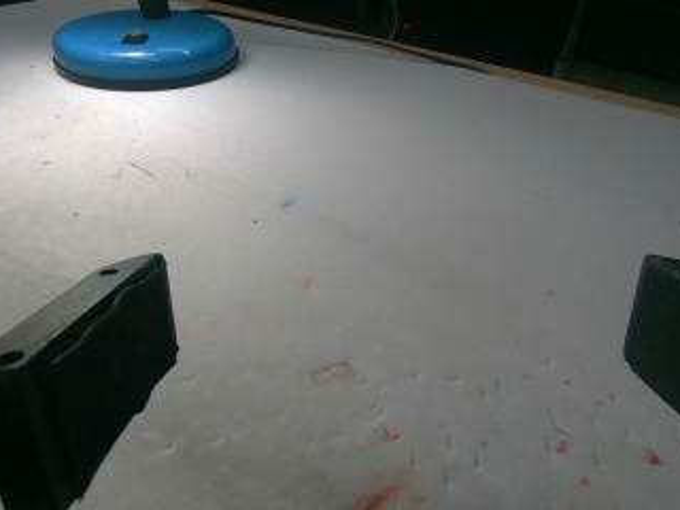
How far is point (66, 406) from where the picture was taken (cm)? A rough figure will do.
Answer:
6
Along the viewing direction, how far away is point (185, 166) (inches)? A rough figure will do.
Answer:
10
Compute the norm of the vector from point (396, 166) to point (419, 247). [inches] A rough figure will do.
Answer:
3
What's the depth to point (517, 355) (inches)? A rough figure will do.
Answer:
7
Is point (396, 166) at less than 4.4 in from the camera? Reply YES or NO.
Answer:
NO
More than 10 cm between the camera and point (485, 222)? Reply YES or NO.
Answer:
YES
